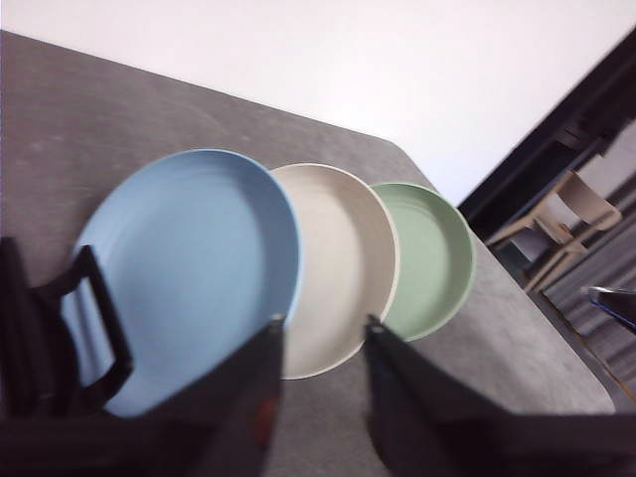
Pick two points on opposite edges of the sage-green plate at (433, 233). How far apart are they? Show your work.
Real size ≈ 17.2 cm
Opposite edges: (419, 186), (433, 331)
Size in pixels = √((433 - 419)² + (331 - 186)²) = 146 px
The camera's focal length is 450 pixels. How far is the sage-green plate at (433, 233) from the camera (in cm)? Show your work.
Distance from the camera = focal length · real size / size in pixels = 450 · 17.2 / 146 = 53.0 cm
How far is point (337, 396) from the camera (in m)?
0.468
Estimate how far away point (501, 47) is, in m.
0.982
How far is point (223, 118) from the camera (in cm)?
75.2
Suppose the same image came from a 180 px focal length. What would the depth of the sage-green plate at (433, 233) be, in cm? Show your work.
Distance from the camera = focal length · real size / size in pixels = 180 · 17.2 / 146 = 21.2 cm
